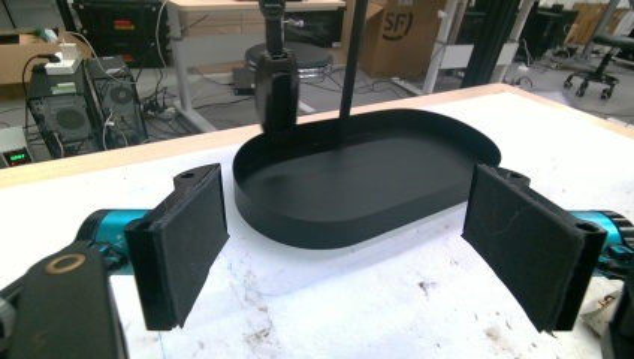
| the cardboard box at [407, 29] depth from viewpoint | 2479 millimeters |
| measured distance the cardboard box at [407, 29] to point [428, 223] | 2561 millimeters |
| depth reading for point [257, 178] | 323 millimeters |
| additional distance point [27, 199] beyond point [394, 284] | 42 millimeters |
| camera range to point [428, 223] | 292 millimeters |
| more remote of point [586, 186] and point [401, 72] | Point [401, 72] |
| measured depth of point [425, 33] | 2539 millimeters |
